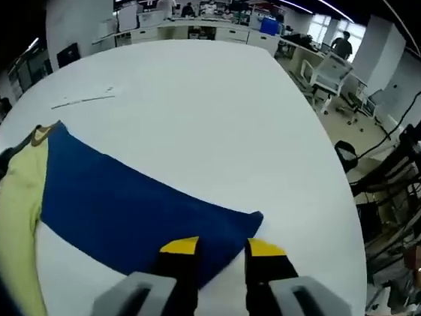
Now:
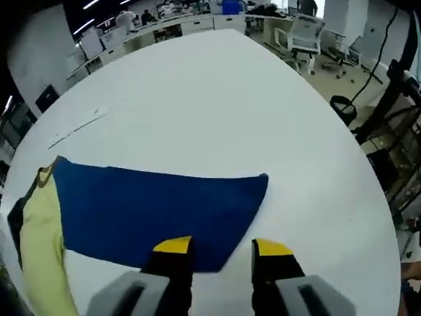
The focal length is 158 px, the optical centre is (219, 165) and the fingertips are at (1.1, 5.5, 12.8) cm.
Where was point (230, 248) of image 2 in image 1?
[213, 272]
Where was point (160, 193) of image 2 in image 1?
[150, 199]
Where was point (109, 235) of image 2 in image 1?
[88, 225]
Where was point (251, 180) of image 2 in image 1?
[243, 215]
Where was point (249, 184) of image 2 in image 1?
[241, 218]
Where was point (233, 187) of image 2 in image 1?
[226, 214]
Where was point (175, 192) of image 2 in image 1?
[165, 202]
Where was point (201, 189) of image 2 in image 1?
[193, 207]
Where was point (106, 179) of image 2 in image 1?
[100, 167]
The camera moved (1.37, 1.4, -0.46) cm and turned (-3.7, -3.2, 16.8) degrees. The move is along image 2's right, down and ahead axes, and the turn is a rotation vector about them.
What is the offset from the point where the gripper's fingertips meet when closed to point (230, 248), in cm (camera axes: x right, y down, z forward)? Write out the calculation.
Match in image 1: (213, 272)
Lens distortion: too large to triangulate
Depth by eye ≈ 13.1 cm
Right of the camera ≈ 1.0 cm
Down from the camera ≈ 7.6 cm
Offset = (right, down, depth) − fingertips = (1.0, 7.6, 13.1) − (1.1, 5.5, 12.8) = (-0.1, 2.1, 0.3) cm
Between the fingers? no
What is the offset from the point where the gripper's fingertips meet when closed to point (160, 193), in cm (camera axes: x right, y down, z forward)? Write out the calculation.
Match in image 1: (150, 199)
Lens distortion: small
With the camera's turn undone = (150, 199) rotated by (3.7, 3.2, -16.8) degrees = (172, 205)
Shift in x = 172 − 160 = 12 px
Pixels from centre = 172 − 219 = -47 px
Depth = (focal length × move right − pixels from centre × move ahead) ÷ shift = (158 × 1.37 − (-47) × (-0.46)) ÷ 12 = (216.46 − 21.62) ÷ 12 = 194.84 ÷ 12 = 16.2 cm
Right of the camera ≈ -6.4 cm
Down from the camera ≈ 3.0 cm
Offset = (right, down, depth) − fingertips = (-6.4, 3.0, 16.2) − (1.1, 5.5, 12.8) = (-7.5, -2.5, 3.4) cm
Between the fingers? no
